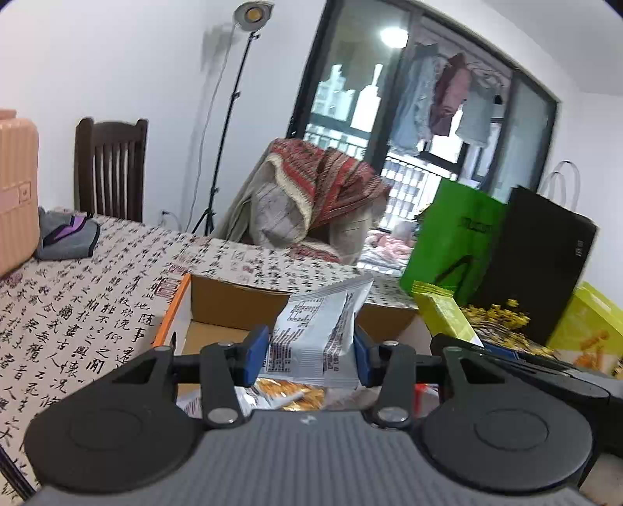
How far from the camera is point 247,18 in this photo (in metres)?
1.117

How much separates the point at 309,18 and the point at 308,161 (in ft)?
3.942

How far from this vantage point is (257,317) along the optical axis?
0.370 metres

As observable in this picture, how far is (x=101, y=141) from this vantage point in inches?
25.20

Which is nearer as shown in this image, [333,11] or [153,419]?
[153,419]

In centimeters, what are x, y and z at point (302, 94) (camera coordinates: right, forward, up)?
(-4.2, 169.4, 108.4)

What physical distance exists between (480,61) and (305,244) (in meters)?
2.844

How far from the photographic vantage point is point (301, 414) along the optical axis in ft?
0.200

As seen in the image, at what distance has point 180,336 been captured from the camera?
293 mm

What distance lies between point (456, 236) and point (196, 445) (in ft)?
1.919

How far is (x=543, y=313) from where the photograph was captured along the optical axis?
0.525 m

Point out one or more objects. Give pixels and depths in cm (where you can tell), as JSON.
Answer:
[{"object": "green packet", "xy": [444, 315], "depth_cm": 21.5}, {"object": "pink suitcase", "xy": [16, 187]}, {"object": "silver-white snack packet", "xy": [317, 335], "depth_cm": 13.9}]

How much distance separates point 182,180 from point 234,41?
91.8 centimetres

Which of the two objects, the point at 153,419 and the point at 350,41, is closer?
the point at 153,419

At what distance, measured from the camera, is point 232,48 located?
51.19 inches

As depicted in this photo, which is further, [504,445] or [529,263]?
[529,263]

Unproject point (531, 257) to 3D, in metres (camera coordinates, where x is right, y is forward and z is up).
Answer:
(0.509, 0.526, 0.006)

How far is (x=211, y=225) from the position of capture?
170.3 cm
